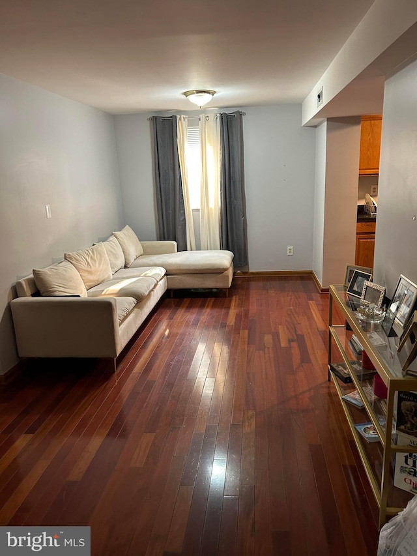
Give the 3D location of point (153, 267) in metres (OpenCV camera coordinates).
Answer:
(-0.65, -0.12, 4.99)

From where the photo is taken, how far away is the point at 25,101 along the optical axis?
3.56 meters

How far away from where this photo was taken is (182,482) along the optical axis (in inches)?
83.1

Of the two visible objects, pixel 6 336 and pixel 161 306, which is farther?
pixel 161 306

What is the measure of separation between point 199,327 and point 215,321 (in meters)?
0.24

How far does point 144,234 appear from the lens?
6.19 metres

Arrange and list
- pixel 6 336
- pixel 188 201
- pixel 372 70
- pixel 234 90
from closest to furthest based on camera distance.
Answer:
pixel 372 70 < pixel 6 336 < pixel 234 90 < pixel 188 201

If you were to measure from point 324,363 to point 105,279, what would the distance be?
2.38 metres

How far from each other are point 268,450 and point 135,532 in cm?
83

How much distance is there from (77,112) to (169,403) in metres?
3.40

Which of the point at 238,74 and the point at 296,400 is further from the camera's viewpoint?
the point at 238,74

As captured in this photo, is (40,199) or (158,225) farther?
(158,225)

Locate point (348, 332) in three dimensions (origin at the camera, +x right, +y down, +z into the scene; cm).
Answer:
(97, 38, 291)

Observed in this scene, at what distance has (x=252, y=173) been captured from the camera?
581cm

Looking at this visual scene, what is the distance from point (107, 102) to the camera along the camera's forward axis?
474cm

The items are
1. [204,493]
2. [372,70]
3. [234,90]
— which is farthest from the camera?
[234,90]

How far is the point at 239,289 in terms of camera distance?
217 inches

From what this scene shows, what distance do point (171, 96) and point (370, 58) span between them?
2.69 metres

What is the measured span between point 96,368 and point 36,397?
0.55 meters

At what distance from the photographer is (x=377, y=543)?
1708mm

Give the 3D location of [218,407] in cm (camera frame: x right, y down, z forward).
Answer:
(7, 86, 279)

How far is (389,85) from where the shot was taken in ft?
8.28

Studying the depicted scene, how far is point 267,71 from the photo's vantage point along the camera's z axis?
139 inches
